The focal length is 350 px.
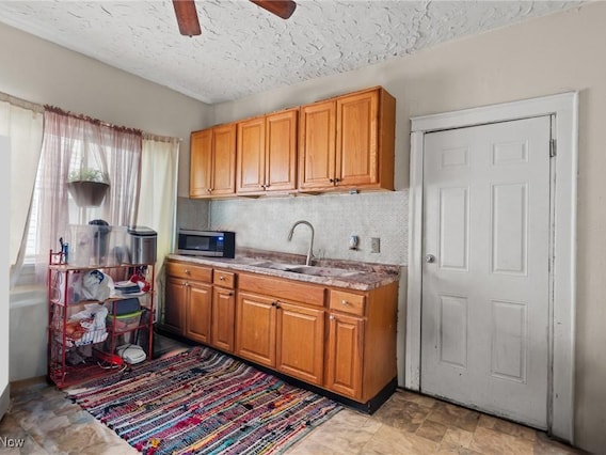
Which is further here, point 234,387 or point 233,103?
point 233,103

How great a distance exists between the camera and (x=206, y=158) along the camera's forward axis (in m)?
3.67

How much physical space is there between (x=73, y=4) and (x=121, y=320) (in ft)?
7.51

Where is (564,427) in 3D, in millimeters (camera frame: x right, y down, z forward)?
(1529, 1167, 2007)

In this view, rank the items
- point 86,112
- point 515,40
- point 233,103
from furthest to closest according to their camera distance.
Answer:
point 233,103
point 86,112
point 515,40

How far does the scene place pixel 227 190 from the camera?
3474mm

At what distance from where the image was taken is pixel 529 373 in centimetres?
215

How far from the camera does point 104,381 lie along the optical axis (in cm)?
256

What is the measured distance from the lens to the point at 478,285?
7.68 ft

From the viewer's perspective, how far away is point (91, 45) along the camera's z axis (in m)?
2.73

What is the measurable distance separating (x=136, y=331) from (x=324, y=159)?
2294mm

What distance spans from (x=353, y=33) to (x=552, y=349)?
241 cm

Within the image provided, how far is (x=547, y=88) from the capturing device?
7.01 ft

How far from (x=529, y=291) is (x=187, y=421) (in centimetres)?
227

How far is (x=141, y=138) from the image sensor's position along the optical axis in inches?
128

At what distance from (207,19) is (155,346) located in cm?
282

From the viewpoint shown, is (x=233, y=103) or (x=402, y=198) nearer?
(x=402, y=198)

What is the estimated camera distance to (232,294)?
294cm

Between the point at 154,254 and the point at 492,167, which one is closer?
the point at 492,167

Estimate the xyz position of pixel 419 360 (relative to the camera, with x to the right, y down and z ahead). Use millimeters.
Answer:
(864, 981, 2551)

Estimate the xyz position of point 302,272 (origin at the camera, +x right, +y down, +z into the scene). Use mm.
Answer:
(-3, 387, 2965)

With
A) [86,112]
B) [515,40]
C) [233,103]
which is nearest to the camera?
[515,40]

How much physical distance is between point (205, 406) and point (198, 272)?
1.25 m
